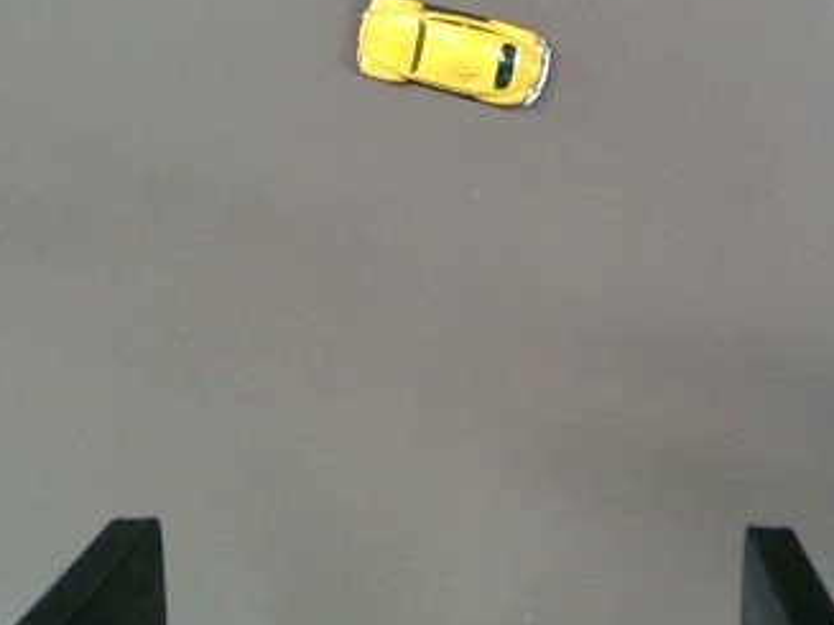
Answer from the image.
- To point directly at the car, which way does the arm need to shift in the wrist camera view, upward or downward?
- up
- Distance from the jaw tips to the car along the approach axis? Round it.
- 39cm
